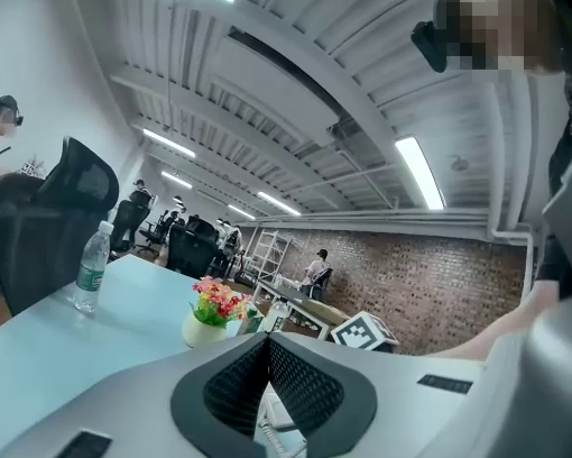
The real-world distance between the surface at (203, 100) and the surface at (153, 155) is approximately 10.0 ft.
The distance between the lens and the surface at (313, 229) is 16.0 ft.
The camera depth at the surface at (126, 260) is 2.1 ft.
From where the picture was taken, the surface at (203, 100) is about 7.1 ft away.
In this image, the depth of the surface at (153, 155) is roughly 12.8 ft.
The z-distance from the camera to the surface at (362, 285) is 10.0 ft.
